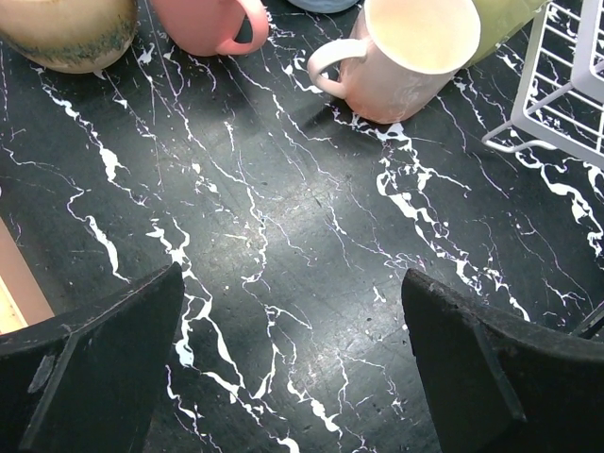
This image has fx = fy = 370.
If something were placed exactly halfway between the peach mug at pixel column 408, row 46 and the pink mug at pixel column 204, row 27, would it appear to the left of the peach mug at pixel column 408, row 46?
Yes
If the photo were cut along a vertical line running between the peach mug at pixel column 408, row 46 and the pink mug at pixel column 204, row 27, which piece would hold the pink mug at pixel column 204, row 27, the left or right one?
Left
